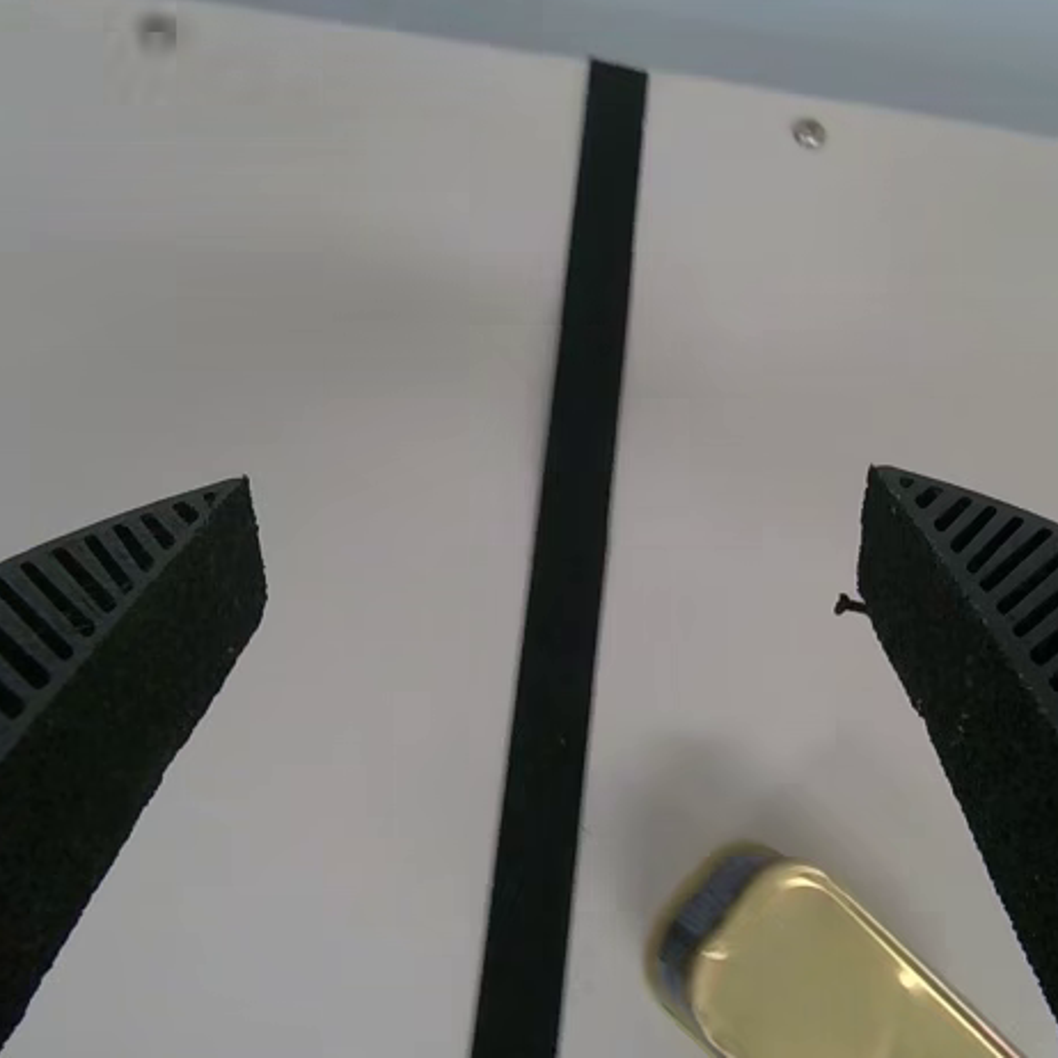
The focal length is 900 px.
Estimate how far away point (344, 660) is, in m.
0.274
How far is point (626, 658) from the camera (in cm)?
28.4
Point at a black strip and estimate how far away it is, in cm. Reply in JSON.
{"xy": [516, 1022], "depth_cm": 24.9}
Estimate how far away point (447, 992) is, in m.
0.249
